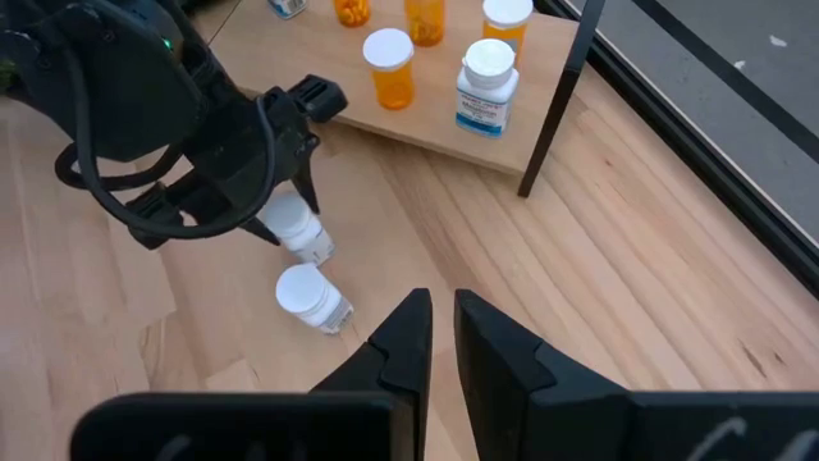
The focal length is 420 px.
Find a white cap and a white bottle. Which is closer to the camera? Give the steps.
White cap: at (388, 44), depth ≈ 37.5 cm
White bottle: at (488, 77), depth ≈ 33.3 cm
Compare the depths: 33.3 < 37.5
Closer: white bottle
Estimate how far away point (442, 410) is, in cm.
36.1
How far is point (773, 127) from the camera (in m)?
1.361
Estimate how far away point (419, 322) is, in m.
0.084
